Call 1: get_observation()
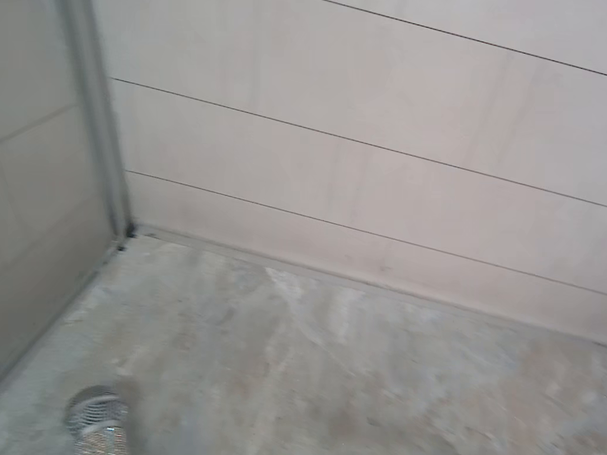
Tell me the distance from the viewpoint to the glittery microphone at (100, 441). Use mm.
350mm.

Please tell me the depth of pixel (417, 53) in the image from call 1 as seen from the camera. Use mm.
414mm.

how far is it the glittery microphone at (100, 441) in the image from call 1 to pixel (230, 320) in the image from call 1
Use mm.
173mm.

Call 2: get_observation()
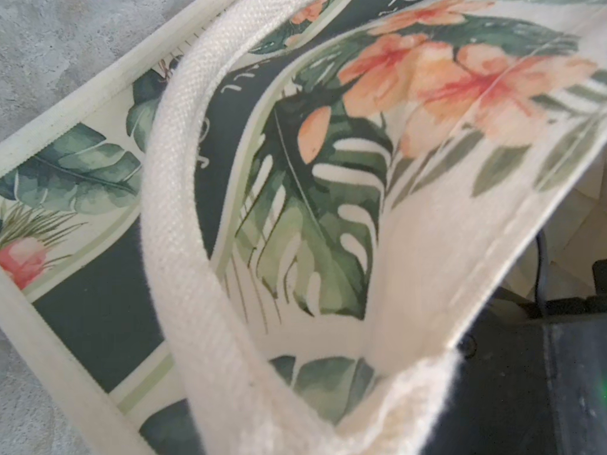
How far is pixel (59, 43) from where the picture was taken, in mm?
360mm.

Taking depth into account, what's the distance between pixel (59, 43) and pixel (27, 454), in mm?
295mm.

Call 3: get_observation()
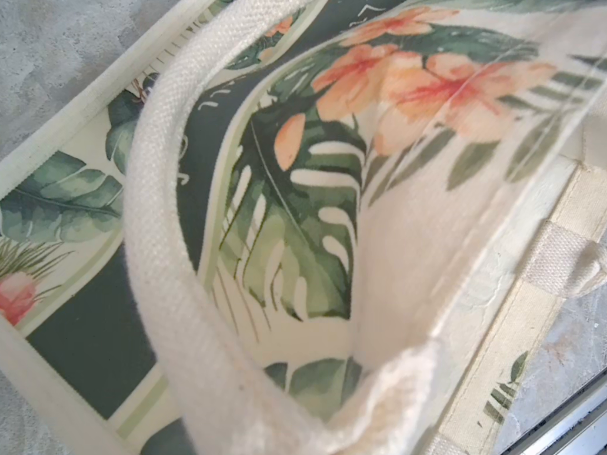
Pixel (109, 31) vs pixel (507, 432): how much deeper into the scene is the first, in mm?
56mm.

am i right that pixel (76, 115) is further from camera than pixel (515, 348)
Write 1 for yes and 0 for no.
1

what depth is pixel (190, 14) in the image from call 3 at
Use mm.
363mm.

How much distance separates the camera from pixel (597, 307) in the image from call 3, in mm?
350mm.

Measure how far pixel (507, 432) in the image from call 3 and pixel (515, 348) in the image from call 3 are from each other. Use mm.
98mm.

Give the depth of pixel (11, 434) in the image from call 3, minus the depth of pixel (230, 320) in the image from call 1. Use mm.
-202mm.

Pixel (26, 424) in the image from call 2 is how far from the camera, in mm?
289mm.

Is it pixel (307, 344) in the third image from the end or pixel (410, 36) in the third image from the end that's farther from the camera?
Pixel (307, 344) in the third image from the end.

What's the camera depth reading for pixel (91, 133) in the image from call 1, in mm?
503mm.

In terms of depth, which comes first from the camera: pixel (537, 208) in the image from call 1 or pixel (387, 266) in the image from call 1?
Pixel (537, 208) in the image from call 1.

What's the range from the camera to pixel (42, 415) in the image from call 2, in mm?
290mm.

